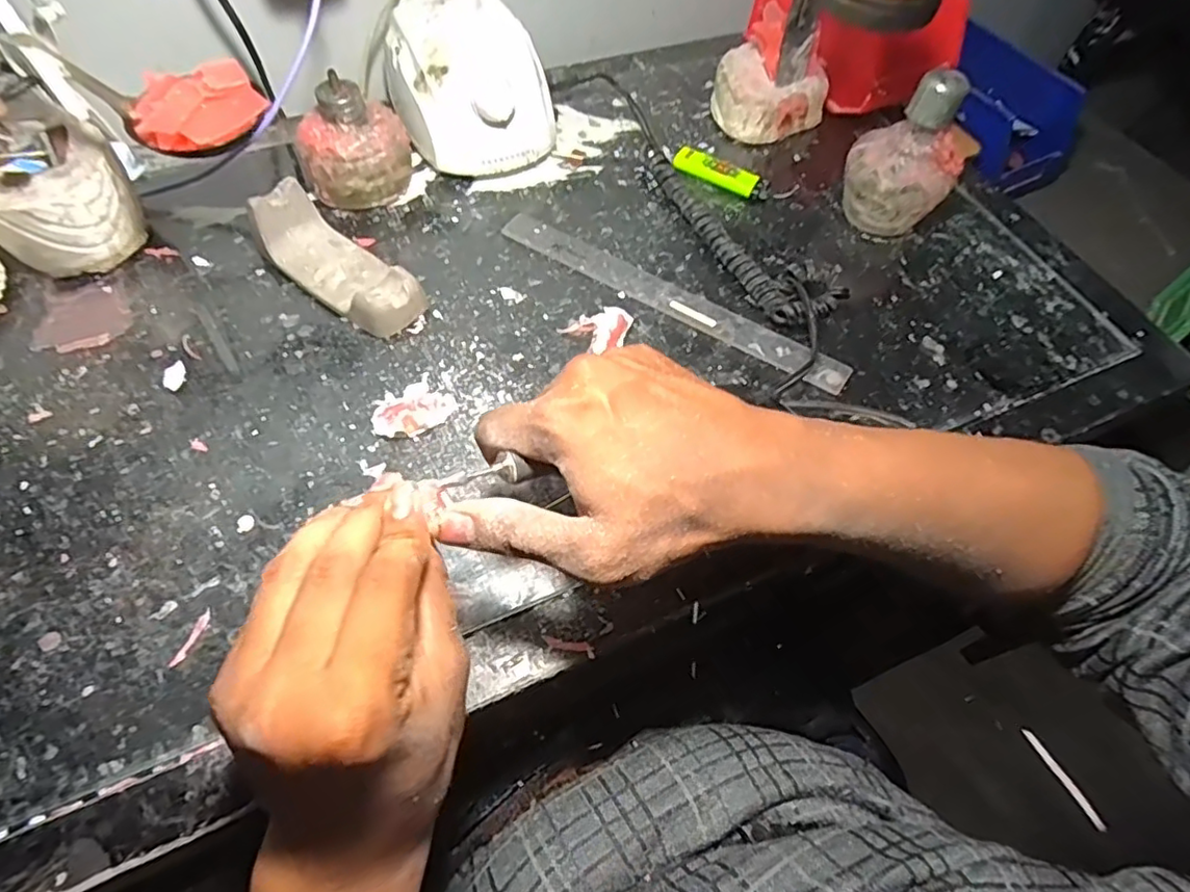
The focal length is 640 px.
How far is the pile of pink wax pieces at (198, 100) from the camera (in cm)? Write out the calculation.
Edges: (129, 128), (268, 99)
Physical size ≈ 7.7 cm
Apparent size = √((268 − 129)² + (128 − 99)²) = 142 px
Depth = focal length × physical size ÷ apparent size = 640 × 7.7 ÷ 142 = 34.7 cm
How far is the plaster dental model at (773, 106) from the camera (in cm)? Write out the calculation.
Edges: (711, 93), (827, 93)
Physical size ≈ 10.0 cm
Apparent size = 827 − 711 = 116 px
Depth = focal length × physical size ÷ apparent size = 640 × 10.0 ÷ 116 = 55.2 cm
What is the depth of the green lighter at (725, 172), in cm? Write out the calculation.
Edges: (674, 154), (766, 196)
Physical size ≈ 8.2 cm
Apparent size = √((766 − 674)² + (196 − 154)²) = 101 px
Depth = focal length × physical size ÷ apparent size = 640 × 8.2 ÷ 101 = 52.0 cm
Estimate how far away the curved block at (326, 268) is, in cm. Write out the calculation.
Edges: (253, 197), (410, 324)
Physical size ≈ 13.2 cm
Apparent size = √((410 − 253)² + (324 − 197)²) = 202 px
Depth = focal length × physical size ÷ apparent size = 640 × 13.2 ÷ 202 = 41.8 cm
